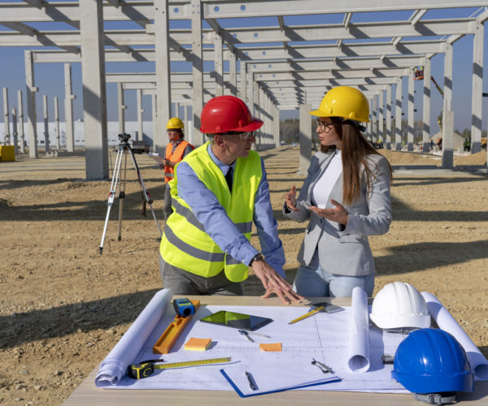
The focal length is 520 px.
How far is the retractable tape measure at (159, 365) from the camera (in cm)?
176.3
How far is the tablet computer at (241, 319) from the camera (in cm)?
220.7
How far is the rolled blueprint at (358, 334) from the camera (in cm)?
189.9
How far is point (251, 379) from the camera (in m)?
1.647
